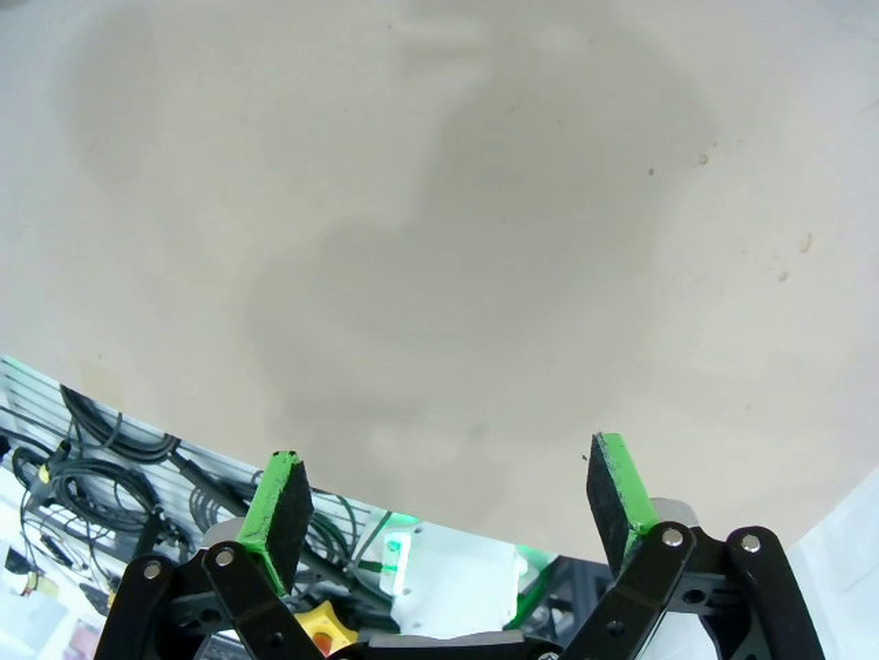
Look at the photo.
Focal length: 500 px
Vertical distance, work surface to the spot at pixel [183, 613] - 7 inches
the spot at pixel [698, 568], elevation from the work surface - 7 inches
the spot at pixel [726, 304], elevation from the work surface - 0 inches
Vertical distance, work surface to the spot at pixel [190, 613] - 7 inches
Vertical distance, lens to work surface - 9 inches
